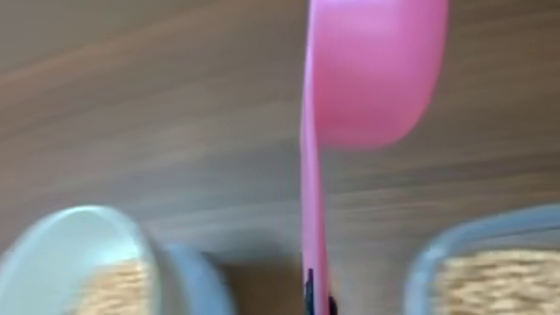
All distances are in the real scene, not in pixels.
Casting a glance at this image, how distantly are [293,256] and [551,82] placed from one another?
8.81 inches

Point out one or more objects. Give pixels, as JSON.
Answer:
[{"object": "scoop", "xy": [369, 12]}]

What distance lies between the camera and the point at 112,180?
0.599m

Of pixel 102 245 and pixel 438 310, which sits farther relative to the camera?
pixel 102 245

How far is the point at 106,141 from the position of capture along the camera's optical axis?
0.625 metres

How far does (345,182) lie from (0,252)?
0.399 m

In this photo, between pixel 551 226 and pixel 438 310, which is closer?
pixel 551 226

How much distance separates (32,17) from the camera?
67.1cm

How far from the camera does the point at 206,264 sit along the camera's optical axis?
1.565 ft

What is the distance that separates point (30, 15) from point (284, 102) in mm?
329

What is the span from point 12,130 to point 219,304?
40.4cm

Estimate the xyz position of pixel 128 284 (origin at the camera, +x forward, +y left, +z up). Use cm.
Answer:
(47.0, 11.3, -9.6)

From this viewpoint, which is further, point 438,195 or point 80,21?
point 80,21

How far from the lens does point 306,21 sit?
0.537 meters

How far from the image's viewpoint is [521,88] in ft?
1.328

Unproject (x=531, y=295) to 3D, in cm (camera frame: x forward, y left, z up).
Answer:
(32.1, -13.9, -7.6)

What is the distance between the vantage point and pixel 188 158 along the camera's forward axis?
555 mm

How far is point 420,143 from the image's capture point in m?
0.433
